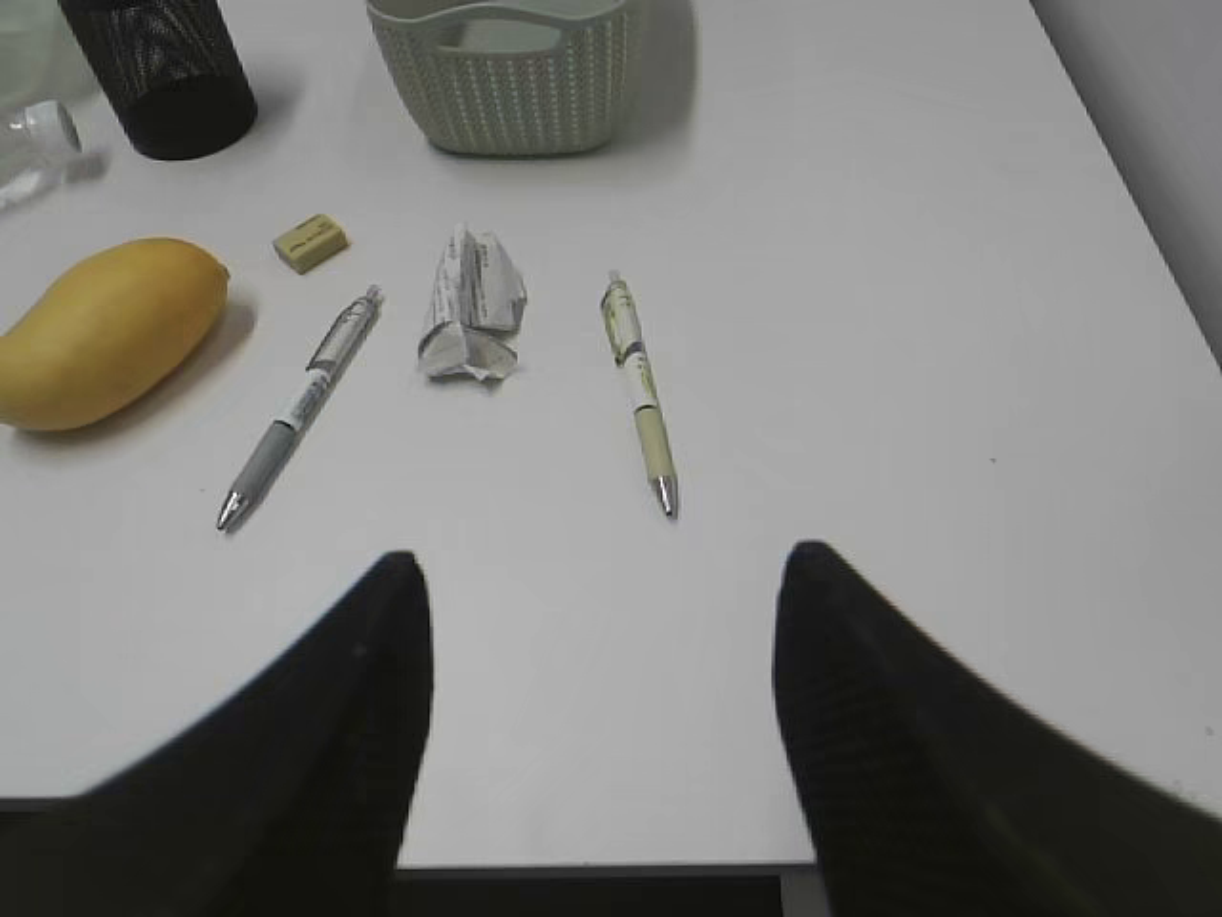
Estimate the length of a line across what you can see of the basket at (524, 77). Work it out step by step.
Actual size ≈ 13.0 cm
Opposite edges: (392, 78), (634, 78)
Apparent size = 634 - 392 = 242 px
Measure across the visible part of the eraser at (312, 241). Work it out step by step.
Actual size ≈ 3.3 cm
Opposite edges: (285, 258), (339, 225)
Apparent size = sqrt((339 - 285)^2 + (258 - 225)^2) = 63 px
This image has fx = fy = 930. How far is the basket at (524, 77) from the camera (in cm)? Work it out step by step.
Distance from the camera = focal length * actual size / apparent size = 930 * 13.0 / 242 = 50.0 cm
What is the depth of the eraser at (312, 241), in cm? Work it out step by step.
Distance from the camera = focal length * actual size / apparent size = 930 * 3.3 / 63 = 48.7 cm
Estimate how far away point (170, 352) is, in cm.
43.5
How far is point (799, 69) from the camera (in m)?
0.584
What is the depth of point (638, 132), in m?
0.553
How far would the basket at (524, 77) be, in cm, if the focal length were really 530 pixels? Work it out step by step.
Distance from the camera = focal length * actual size / apparent size = 530 * 13.0 / 242 = 28.5 cm
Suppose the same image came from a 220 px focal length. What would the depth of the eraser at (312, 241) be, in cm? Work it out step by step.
Distance from the camera = focal length * actual size / apparent size = 220 * 3.3 / 63 = 11.5 cm
